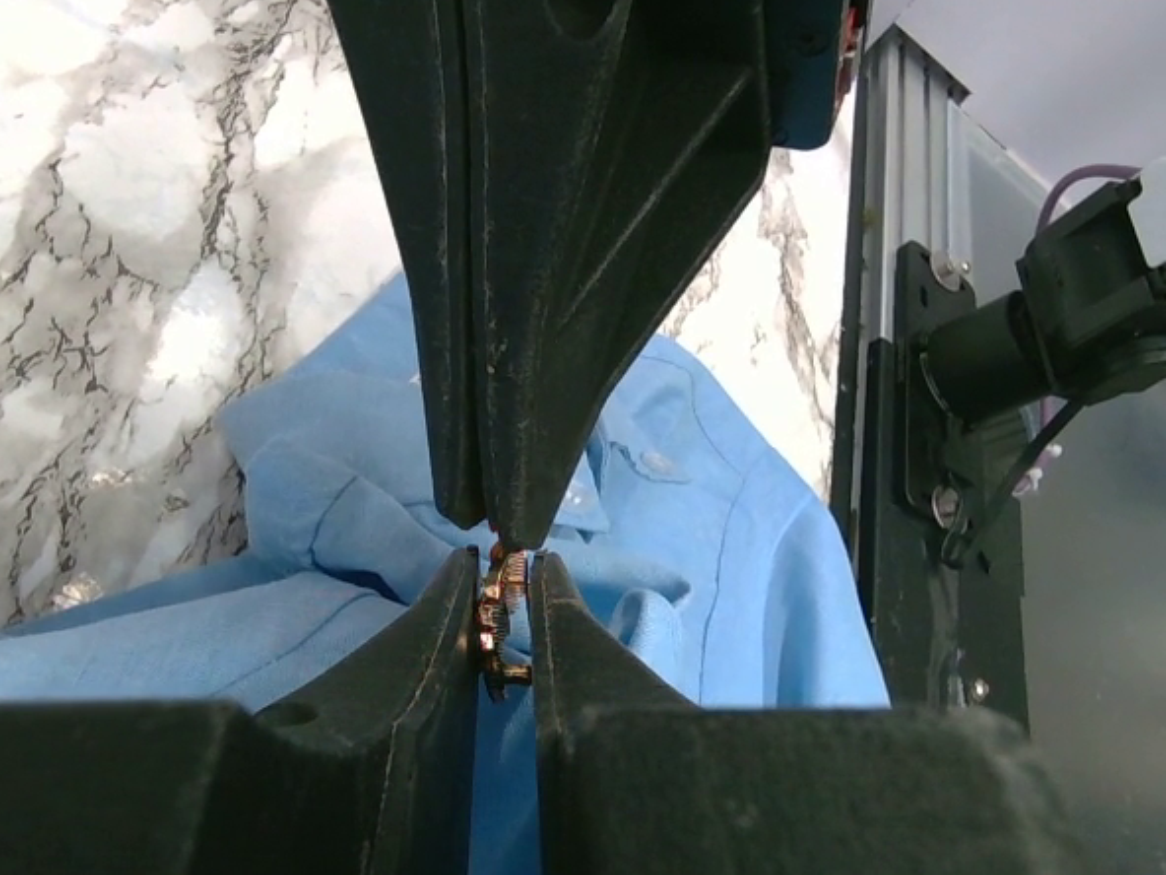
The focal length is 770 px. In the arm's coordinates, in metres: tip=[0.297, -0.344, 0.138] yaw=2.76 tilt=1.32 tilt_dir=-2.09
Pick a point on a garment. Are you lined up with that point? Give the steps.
Garment: at (704, 552)
Spot straight below the gripper: (337, 661)
Error right in the picture ≈ 0.151 m
Error up in the picture ≈ 0.057 m
Picture right, in the arm's axes = (cos(yaw), sin(yaw)) = (cos(2.76), sin(2.76)) = (-0.928, 0.372)
Picture up, in the arm's axes = (-sin(yaw), cos(yaw)) = (-0.372, -0.928)
Move = error right × picture right + error up × picture up = 0.151 × (-0.928, 0.372) + 0.057 × (-0.372, -0.928) = (-0.161, 0.003) m
New position = tip + move = (0.297, -0.344) + (-0.161, 0.003) = (0.136, -0.341) m
Length of the move = √((-0.161)² + 0.003²) = 0.161 m
Lined up (within 0.02 m)? 0.161 ≥ 0.02, so no
